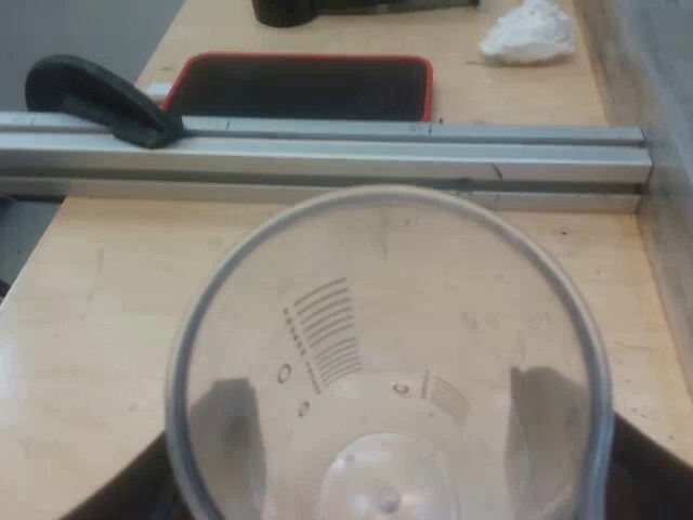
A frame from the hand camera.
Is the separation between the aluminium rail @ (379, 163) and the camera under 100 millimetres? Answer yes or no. no
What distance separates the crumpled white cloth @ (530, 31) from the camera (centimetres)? The camera is 40.5 centimetres from the crumpled white cloth @ (530, 31).
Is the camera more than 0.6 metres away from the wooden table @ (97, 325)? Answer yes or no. no
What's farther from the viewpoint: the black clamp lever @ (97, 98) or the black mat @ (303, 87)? Farther: the black mat
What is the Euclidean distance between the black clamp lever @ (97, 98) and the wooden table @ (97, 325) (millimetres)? Close to 111 millimetres.
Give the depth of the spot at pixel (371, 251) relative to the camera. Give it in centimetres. About 9.5 centimetres from the camera.
